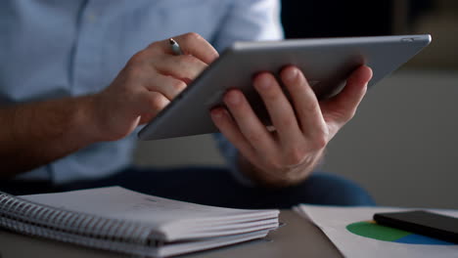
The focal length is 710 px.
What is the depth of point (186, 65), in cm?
69.5
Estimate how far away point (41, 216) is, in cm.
59.0
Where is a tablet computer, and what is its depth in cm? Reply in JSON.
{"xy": [273, 58], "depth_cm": 56.6}
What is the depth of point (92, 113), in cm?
79.4
